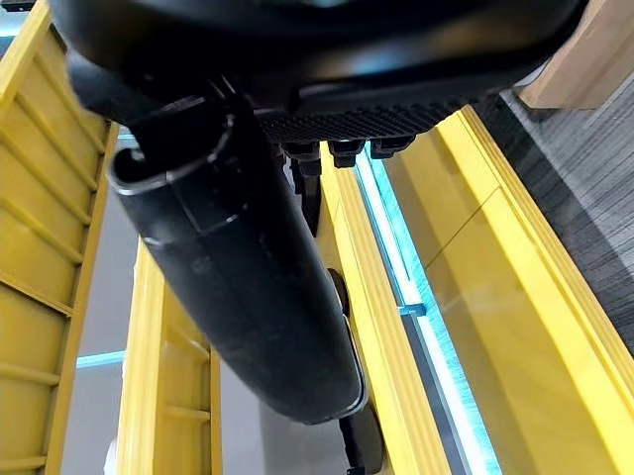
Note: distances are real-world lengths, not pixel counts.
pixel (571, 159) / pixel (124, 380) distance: 108.0 centimetres
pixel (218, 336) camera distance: 7.8 centimetres
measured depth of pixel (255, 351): 7.8 centimetres
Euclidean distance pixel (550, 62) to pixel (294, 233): 76.4 centimetres
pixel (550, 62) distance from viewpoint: 57.5 centimetres
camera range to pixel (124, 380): 45.7 centimetres
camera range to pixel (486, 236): 80.2 centimetres
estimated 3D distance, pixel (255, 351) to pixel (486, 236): 86.6 centimetres
